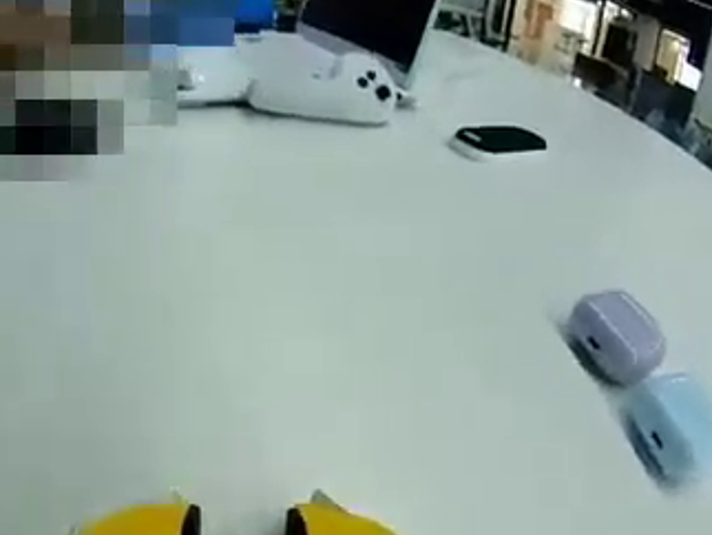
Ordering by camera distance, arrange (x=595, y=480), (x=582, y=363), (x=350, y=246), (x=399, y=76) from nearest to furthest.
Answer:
1. (x=595, y=480)
2. (x=582, y=363)
3. (x=350, y=246)
4. (x=399, y=76)

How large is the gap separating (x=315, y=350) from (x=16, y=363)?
0.380 feet

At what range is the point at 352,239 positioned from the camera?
24.5 centimetres

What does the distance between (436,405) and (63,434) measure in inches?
5.16

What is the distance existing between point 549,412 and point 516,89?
0.685 m

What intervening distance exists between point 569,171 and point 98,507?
0.459m

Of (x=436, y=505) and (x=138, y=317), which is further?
(x=138, y=317)

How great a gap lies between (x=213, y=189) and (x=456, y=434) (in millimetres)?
193

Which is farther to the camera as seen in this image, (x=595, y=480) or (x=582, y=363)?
(x=582, y=363)

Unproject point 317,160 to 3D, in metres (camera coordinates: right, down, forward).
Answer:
(-0.026, -0.075, 0.322)

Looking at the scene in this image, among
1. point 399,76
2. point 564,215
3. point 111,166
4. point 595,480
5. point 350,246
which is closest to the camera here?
point 595,480

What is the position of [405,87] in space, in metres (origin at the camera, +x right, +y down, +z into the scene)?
(0.056, -0.180, 0.447)

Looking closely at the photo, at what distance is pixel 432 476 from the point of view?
0.464 ft

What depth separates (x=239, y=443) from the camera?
0.450 ft

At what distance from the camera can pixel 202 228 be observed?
229 mm

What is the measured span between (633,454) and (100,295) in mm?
239

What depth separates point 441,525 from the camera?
0.418ft

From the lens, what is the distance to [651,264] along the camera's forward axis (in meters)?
0.304

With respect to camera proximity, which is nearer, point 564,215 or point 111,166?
point 111,166

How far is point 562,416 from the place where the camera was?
17.3 centimetres

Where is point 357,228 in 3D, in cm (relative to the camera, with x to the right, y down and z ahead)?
(0.1, -2.1, 25.5)

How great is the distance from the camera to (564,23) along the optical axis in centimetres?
465.9

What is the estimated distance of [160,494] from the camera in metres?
0.116
